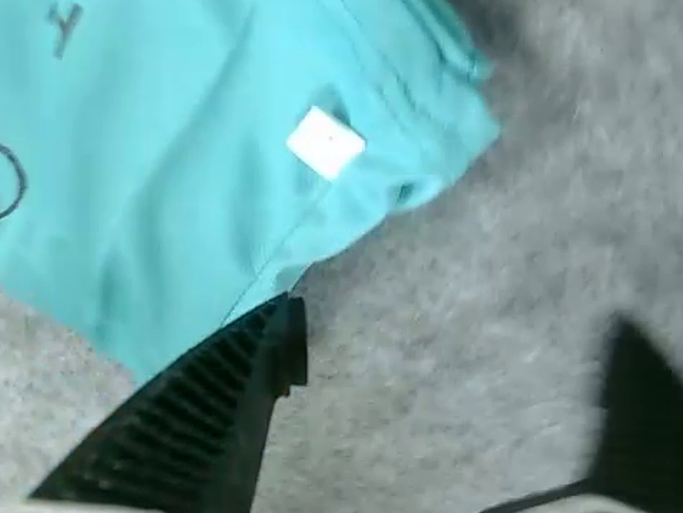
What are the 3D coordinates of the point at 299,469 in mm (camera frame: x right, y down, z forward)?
(-17, 86, 268)

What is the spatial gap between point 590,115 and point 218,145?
0.113m

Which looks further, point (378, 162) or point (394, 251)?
point (394, 251)

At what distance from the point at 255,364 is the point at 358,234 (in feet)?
0.305

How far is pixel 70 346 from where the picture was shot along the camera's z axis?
0.253 m

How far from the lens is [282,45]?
7.21 inches

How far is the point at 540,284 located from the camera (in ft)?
0.724

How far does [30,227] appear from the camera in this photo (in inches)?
8.73

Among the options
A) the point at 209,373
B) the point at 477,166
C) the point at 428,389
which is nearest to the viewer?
the point at 209,373

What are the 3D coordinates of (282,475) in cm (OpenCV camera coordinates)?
(-2.4, 8.9, 27.1)

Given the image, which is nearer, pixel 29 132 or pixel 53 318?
pixel 29 132

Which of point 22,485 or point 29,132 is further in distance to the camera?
point 22,485

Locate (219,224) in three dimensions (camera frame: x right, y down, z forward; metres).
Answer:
(-0.039, -0.010, 0.209)

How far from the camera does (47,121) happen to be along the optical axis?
205mm

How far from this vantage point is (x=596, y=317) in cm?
22.4

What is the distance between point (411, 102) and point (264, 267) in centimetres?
7.3

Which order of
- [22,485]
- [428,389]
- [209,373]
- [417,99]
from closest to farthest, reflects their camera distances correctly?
1. [209,373]
2. [417,99]
3. [428,389]
4. [22,485]

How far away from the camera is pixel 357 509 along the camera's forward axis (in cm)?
27.5

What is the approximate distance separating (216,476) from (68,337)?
0.604 feet

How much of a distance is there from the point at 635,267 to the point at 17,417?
244 millimetres

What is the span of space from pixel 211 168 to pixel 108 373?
0.340 ft

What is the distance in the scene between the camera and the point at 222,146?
19.9cm

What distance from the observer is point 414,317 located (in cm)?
23.2
